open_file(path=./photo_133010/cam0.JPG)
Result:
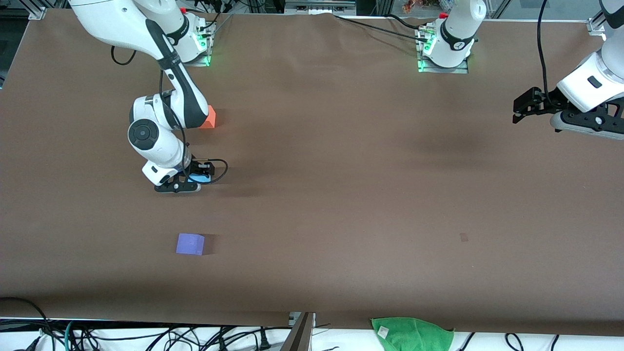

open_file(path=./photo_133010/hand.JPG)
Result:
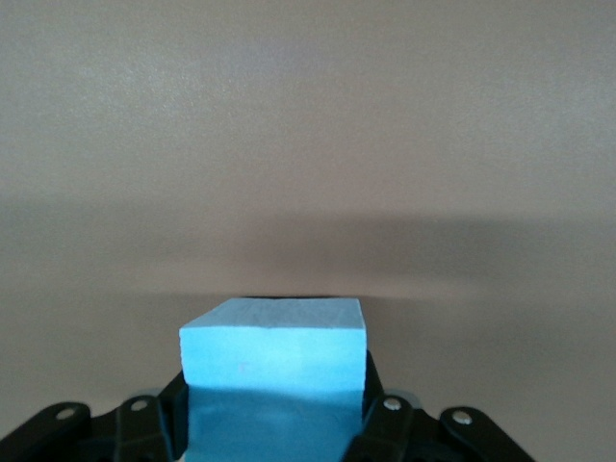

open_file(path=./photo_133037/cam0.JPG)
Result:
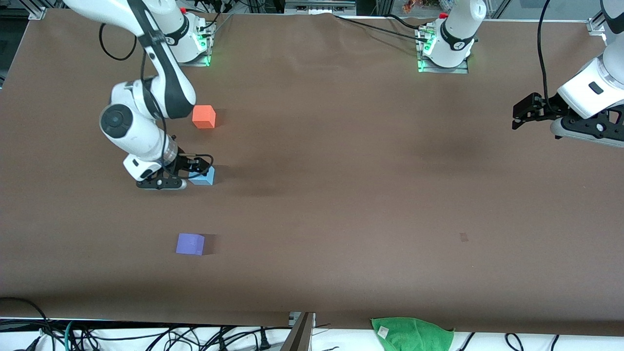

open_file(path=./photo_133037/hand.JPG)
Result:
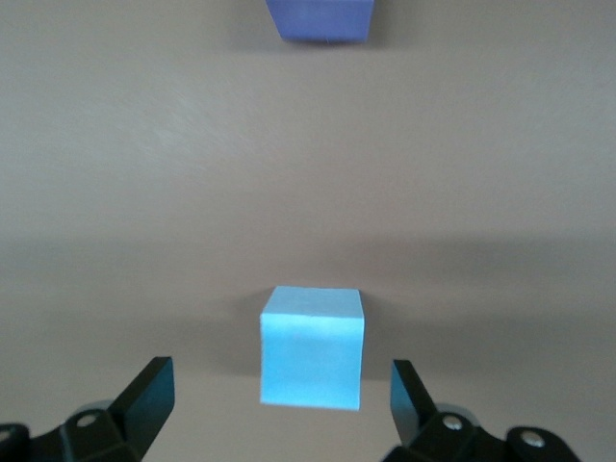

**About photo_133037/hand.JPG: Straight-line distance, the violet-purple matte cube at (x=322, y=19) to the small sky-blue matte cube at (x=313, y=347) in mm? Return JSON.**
{"answer_mm": 190}

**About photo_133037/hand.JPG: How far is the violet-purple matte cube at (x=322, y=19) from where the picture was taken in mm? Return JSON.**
{"answer_mm": 215}

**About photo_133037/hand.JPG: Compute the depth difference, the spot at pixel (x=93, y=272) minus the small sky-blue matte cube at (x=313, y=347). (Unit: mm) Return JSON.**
{"answer_mm": 73}

